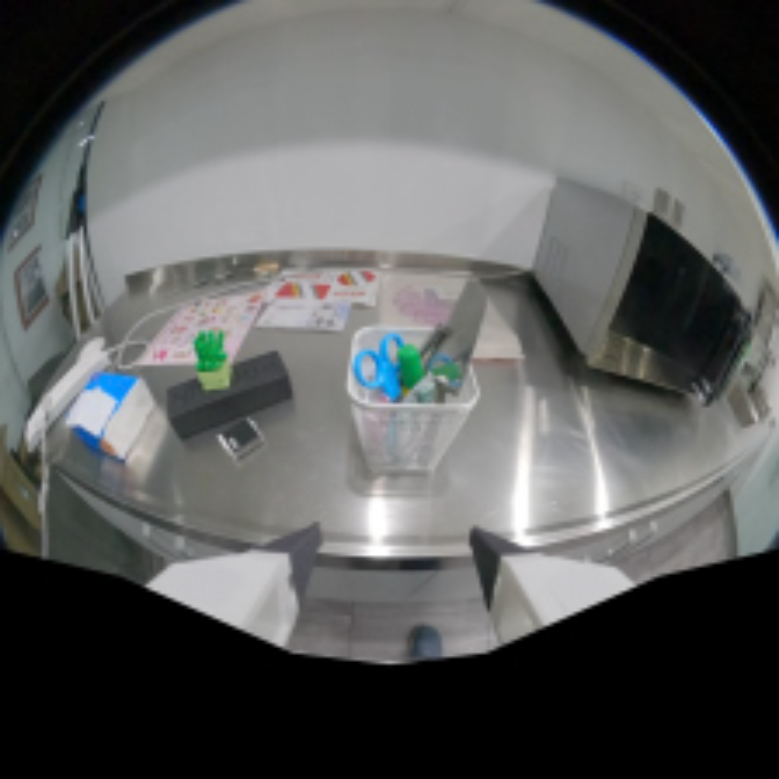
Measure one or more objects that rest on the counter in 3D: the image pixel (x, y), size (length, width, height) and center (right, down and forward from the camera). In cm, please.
- white mesh basket: [391, 436], [10.5, 10.2, 11.4], [1.5, 1.7, 28.2] cm
- black rectangular speaker: [259, 380], [15.4, 5.7, 3.8], [-19.1, 0.9, 32.6] cm

